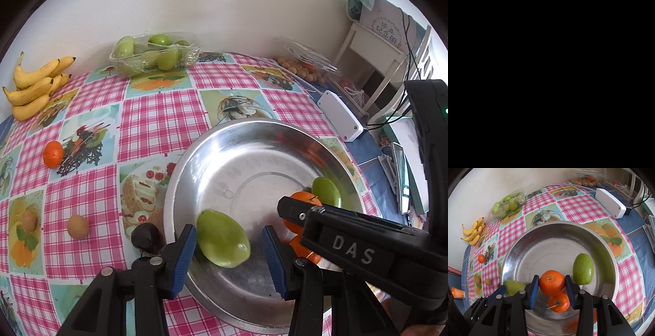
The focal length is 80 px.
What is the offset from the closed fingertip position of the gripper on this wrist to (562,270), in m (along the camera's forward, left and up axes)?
(0.027, -0.021, 0.008)

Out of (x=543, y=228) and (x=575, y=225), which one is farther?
(x=543, y=228)

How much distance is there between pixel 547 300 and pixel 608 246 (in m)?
0.15

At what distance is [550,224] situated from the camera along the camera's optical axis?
15.9 cm

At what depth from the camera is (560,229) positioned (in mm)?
161

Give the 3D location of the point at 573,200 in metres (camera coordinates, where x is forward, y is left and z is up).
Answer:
(0.209, -0.076, 0.191)

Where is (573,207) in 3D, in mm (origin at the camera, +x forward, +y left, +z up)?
(199, -67, 149)

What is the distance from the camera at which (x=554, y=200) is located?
230 mm

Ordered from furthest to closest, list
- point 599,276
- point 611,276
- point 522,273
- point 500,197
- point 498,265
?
point 500,197 → point 498,265 → point 522,273 → point 599,276 → point 611,276

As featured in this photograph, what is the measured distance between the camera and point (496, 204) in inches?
10.13

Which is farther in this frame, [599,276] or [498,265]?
[498,265]

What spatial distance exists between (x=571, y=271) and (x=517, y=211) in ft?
1.02

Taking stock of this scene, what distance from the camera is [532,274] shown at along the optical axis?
170 millimetres

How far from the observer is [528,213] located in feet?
0.79

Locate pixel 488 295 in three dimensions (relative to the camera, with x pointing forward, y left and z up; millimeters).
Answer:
(192, 225, -137)

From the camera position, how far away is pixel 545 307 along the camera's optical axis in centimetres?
14.1

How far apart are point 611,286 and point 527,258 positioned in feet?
0.61

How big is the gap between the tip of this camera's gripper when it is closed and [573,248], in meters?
0.08

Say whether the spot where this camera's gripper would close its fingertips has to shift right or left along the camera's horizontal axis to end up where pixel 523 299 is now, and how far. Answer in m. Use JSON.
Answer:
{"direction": "left", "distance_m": 0.029}

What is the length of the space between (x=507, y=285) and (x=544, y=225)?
6.19 inches

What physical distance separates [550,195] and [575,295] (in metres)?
0.34

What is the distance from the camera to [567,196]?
22.0cm

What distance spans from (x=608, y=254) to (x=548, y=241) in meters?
0.13

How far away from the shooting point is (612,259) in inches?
4.07

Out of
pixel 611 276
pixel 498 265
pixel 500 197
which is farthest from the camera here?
pixel 500 197

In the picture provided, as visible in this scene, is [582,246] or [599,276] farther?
[582,246]

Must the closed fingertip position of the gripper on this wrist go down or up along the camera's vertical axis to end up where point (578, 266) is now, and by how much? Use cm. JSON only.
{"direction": "up", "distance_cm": 2.1}
